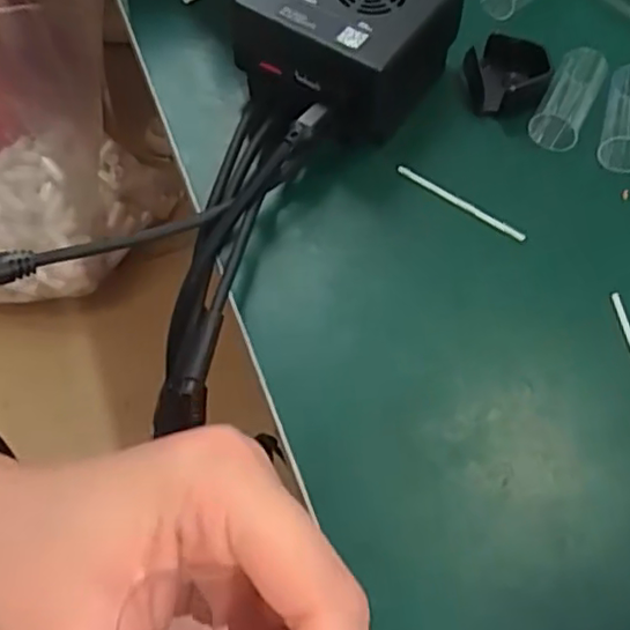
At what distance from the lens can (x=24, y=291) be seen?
39.38 inches

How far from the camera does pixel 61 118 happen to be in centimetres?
98.0

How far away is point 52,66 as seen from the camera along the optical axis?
0.956 meters

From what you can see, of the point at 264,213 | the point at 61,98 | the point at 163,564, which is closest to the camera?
the point at 163,564

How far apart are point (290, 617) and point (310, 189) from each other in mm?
181

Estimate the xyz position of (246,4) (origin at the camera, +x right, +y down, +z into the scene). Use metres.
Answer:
(-0.027, -0.125, 0.268)

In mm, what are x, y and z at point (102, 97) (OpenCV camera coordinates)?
(-314, -324, 1015)

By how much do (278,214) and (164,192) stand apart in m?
0.872

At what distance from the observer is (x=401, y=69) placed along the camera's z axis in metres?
0.271

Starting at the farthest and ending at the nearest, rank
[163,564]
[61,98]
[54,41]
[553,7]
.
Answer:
1. [61,98]
2. [54,41]
3. [553,7]
4. [163,564]

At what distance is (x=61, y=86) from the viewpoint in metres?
0.997

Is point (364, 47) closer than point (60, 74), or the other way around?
point (364, 47)

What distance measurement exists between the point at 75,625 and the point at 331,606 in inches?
2.06

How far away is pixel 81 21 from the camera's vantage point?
88.0 cm

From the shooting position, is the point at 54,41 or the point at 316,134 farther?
the point at 54,41

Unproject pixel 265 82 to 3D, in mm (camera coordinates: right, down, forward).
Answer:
(-21, -100, 290)

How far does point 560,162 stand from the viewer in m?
0.294

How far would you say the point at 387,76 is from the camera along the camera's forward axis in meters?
0.262

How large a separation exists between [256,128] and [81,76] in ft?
2.631

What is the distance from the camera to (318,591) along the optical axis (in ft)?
0.502

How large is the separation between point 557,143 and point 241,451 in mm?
206

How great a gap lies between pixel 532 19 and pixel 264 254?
7.80 inches
